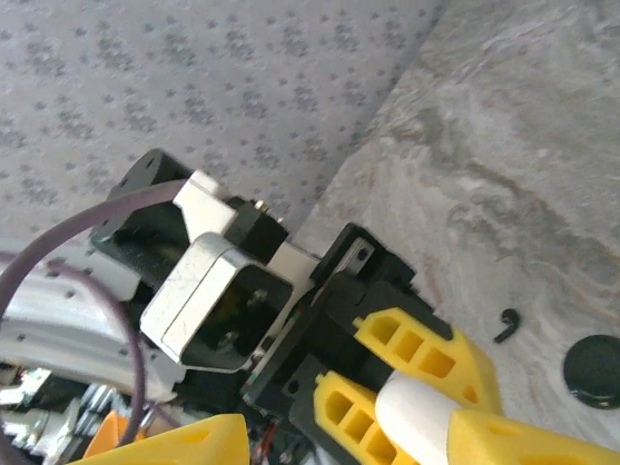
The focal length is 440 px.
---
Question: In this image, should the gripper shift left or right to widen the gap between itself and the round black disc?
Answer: left

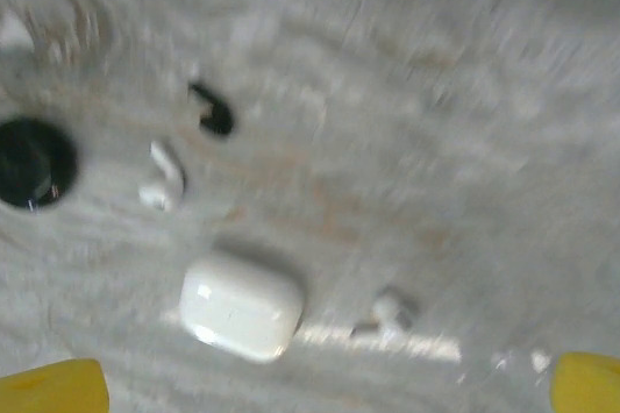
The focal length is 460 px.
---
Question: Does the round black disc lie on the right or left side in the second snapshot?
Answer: left

